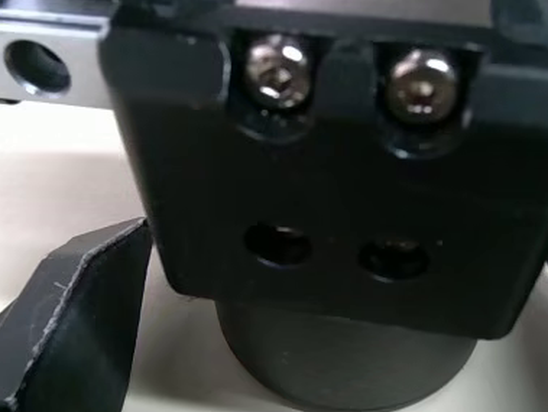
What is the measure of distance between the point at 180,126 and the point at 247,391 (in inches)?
2.02

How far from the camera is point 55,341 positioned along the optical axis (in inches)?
2.48

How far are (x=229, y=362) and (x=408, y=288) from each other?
0.04 meters

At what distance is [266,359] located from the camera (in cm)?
8.2

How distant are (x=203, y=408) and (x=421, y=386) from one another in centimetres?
3.2

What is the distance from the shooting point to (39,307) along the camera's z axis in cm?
6.6

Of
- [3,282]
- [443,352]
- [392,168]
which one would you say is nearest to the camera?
[392,168]

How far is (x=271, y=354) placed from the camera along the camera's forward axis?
80 millimetres

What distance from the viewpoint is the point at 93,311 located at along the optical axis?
0.07 meters

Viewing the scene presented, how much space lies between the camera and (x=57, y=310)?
6.5 centimetres

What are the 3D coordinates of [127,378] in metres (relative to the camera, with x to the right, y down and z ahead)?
(-0.021, 0.025, 0.085)

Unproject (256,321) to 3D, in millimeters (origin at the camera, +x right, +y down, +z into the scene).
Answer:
(-2, 15, 77)

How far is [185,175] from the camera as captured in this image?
5.4 centimetres

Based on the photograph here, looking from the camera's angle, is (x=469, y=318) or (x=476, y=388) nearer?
(x=469, y=318)

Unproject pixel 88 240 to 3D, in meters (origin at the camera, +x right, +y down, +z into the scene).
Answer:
(-0.026, 0.005, 0.083)

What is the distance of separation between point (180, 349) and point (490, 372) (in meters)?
0.05

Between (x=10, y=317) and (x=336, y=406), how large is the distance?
0.04 meters

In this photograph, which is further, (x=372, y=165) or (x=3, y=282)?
(x=3, y=282)

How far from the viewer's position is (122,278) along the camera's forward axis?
0.08 m

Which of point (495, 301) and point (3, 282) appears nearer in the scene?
point (495, 301)

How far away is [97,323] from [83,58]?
0.113 ft

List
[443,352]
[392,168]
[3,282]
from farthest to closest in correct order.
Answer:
[3,282]
[443,352]
[392,168]

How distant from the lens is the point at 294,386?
83 millimetres
